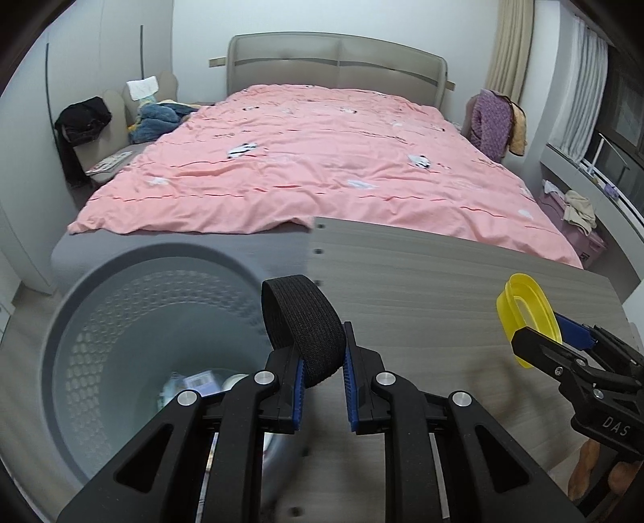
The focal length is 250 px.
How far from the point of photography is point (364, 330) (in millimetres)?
201

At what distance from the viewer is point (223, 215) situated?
18.35 inches

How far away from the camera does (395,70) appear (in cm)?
145.5

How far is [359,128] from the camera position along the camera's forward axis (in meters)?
0.881

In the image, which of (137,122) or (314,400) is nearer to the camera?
(314,400)

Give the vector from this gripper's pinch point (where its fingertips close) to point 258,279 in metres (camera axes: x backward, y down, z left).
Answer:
(-0.064, -0.031, 0.052)

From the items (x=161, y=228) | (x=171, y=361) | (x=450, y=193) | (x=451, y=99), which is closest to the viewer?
(x=171, y=361)

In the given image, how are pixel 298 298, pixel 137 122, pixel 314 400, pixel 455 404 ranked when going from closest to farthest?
pixel 455 404 < pixel 298 298 < pixel 314 400 < pixel 137 122

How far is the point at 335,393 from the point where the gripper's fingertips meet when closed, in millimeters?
61

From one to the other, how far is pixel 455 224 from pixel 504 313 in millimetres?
417

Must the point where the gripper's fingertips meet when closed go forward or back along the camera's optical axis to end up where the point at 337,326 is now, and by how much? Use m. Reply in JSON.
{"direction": "back", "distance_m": 0.026}

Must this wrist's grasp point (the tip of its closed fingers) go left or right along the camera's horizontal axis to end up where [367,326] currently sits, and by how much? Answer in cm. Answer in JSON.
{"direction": "right", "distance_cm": 3.7}

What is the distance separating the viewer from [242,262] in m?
0.205

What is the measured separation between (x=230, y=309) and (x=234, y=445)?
22.7 centimetres

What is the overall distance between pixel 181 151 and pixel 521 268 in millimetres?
990

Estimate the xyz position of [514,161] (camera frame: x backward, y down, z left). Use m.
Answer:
(-1.556, -1.020, -1.723)

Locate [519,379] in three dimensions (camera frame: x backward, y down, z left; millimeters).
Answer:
(-170, 103, -193)

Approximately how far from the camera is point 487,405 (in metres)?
0.156

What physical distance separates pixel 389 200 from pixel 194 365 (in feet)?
1.633

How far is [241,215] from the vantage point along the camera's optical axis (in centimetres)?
46.6

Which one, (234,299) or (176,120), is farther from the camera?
(176,120)

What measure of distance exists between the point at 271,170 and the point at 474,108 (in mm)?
1459

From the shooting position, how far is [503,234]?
48.2 centimetres

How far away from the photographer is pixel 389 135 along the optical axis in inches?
34.61

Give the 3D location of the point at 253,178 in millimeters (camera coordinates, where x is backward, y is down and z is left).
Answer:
(-544, -230, 167)

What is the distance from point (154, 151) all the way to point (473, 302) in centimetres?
106.3

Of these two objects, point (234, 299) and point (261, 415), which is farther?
point (234, 299)
